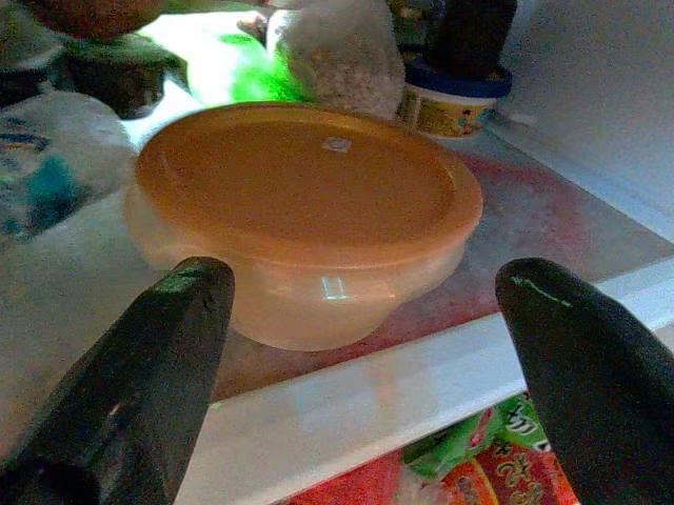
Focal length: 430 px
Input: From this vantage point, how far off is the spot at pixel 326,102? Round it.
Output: 30 centimetres
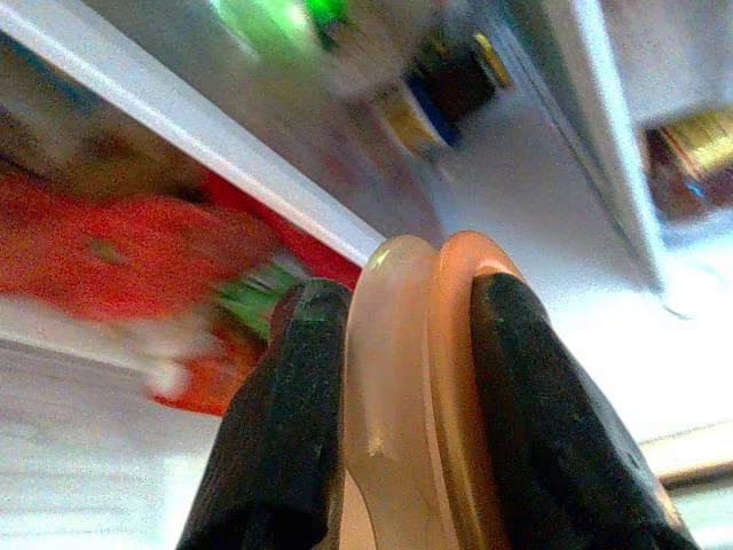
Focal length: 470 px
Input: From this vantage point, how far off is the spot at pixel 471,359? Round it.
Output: 8 centimetres
